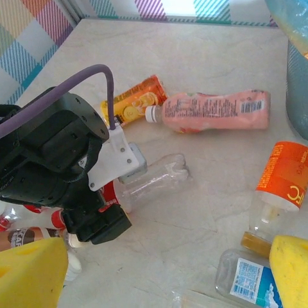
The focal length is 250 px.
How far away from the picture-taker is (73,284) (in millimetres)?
405

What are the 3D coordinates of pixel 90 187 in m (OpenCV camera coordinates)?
(-0.076, 0.041, 0.309)

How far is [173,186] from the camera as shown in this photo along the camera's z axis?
42.1cm

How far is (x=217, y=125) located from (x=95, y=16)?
624 mm

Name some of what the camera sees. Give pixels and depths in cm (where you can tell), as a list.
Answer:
- orange bottle [286, 169]: 31.2 cm
- clear bottle [157, 175]

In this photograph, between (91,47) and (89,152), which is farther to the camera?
(91,47)

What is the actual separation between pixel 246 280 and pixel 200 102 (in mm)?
261

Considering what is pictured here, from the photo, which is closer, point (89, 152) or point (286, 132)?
point (89, 152)

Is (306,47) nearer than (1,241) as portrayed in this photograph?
Yes

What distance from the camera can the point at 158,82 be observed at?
1.517 feet

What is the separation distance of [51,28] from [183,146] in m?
0.63

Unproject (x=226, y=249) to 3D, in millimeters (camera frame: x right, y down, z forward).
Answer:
(102, 134, 350)

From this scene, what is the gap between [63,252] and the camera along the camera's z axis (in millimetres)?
93

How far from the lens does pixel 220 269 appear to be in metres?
0.31

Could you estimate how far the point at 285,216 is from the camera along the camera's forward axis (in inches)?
13.47

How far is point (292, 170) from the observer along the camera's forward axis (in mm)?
309

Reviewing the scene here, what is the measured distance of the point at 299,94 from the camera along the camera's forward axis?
308mm

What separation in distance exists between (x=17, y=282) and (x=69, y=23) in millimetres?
927
